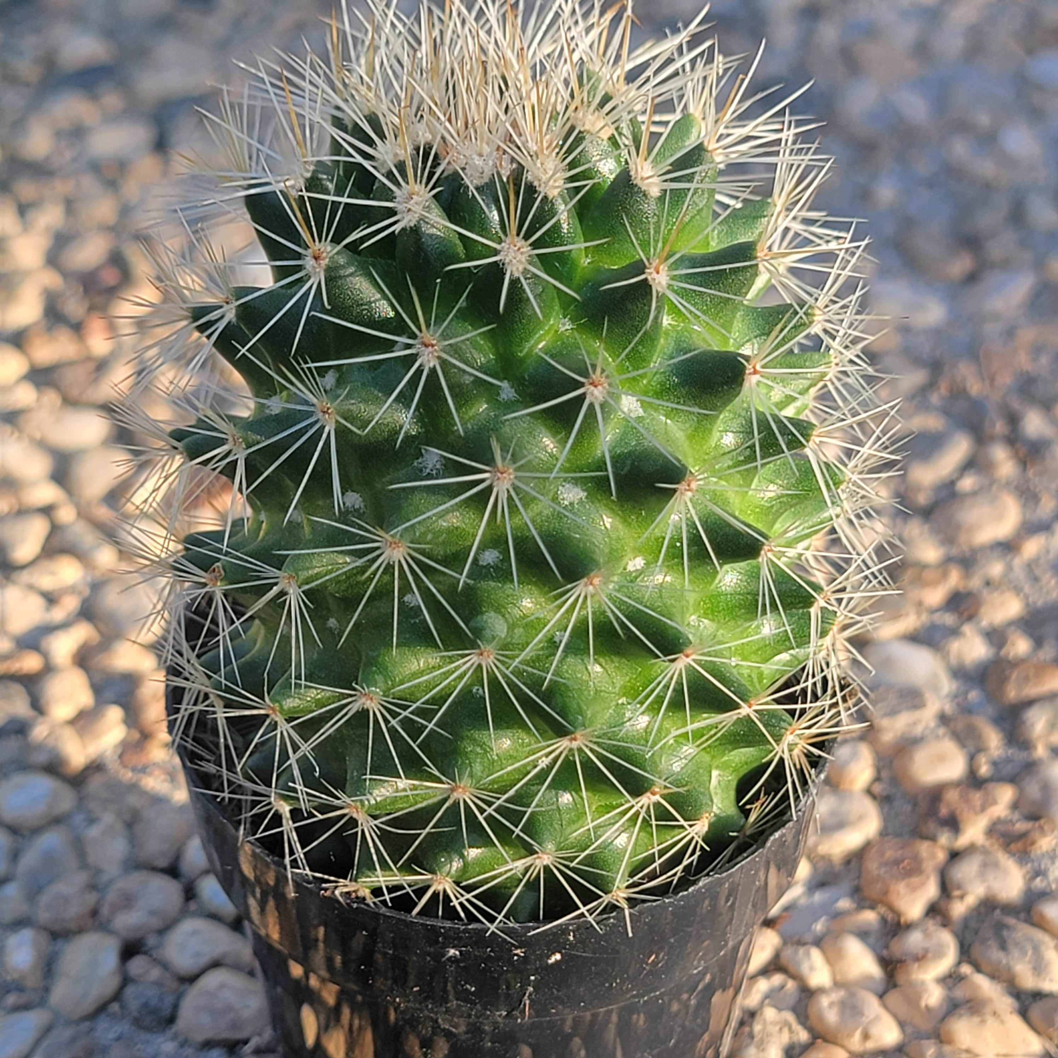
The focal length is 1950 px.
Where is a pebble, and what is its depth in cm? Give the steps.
Location: (206, 949)
Opposite edges: (164, 945), (253, 953)
Size in the image = √((253 - 164)² + (953 - 945)²) = 89 px
True size ≈ 1.1 cm
Distance from the camera = focal length · true size / size in the image = 1950 · 1.1 / 89 = 24.1 cm
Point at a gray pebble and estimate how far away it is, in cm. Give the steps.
Location: (87, 975)
Opposite edges: (64, 1017), (109, 933)
Size in the image = √((109 - 64)² + (1017 - 933)²) = 95 px
True size ≈ 1.2 cm
Distance from the camera = focal length · true size / size in the image = 1950 · 1.2 / 95 = 24.6 cm
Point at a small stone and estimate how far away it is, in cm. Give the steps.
Location: (966, 814)
Opposite edges: (919, 833), (1017, 790)
Size in the image = √((1017 - 919)² + (833 - 790)²) = 107 px
True size ≈ 1.4 cm
Distance from the camera = focal length · true size / size in the image = 1950 · 1.4 / 107 = 25.5 cm
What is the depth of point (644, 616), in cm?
18.2
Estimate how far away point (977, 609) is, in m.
0.291
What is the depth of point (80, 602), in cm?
29.5
